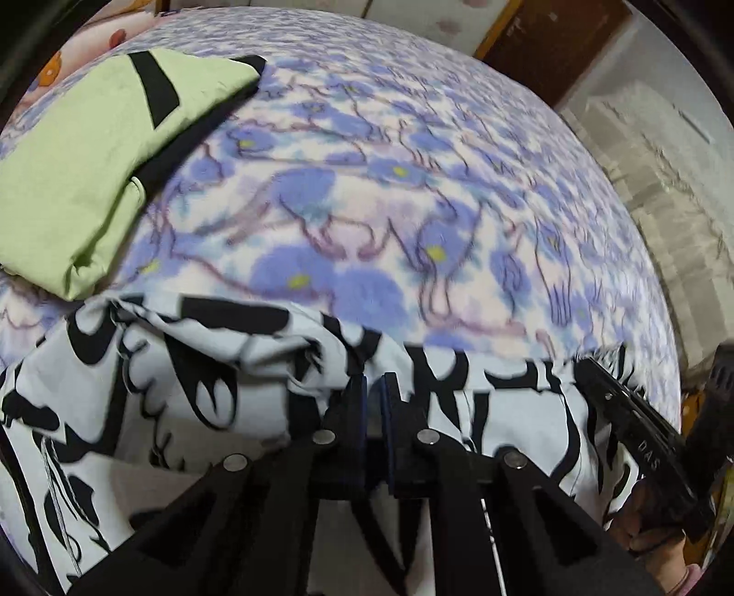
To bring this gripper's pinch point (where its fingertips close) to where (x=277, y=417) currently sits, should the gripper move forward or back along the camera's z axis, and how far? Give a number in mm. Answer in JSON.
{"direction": "back", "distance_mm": 25}

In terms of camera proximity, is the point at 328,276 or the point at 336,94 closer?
the point at 328,276

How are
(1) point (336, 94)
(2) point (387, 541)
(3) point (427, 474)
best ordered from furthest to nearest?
1. (1) point (336, 94)
2. (2) point (387, 541)
3. (3) point (427, 474)

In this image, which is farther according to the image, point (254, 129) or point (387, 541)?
point (254, 129)

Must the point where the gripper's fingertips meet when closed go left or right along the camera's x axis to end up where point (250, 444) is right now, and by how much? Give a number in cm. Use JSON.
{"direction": "left", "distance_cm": 4.6}

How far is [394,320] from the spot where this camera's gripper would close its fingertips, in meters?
0.043

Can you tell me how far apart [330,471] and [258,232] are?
137mm

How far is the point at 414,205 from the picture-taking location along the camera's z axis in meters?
0.186

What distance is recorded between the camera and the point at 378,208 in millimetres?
176

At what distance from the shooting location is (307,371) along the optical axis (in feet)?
0.371

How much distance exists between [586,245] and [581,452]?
0.260m

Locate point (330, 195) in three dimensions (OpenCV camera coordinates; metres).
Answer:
(-0.022, -0.075, 0.172)

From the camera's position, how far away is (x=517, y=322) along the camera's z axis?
174 millimetres

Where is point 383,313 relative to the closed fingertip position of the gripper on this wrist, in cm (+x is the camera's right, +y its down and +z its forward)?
(1.0, -3.4, 2.5)

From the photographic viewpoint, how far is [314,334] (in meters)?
0.114

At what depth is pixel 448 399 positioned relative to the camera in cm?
12.5

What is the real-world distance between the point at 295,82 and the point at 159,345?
29.2cm

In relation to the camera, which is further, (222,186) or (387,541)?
(222,186)

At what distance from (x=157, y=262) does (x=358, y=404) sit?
0.455 feet

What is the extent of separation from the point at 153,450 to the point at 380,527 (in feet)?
0.327

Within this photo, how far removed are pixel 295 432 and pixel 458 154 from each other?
0.894 ft

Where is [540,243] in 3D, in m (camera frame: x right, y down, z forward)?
(0.160, -0.063, 0.219)

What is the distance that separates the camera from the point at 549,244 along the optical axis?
225mm

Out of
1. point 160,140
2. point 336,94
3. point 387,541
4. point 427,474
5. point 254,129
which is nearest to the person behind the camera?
point 427,474

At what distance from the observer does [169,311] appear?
97 millimetres

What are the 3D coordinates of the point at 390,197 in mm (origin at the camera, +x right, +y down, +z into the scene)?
(17, -78, 182)

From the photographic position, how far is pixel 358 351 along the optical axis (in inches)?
4.78
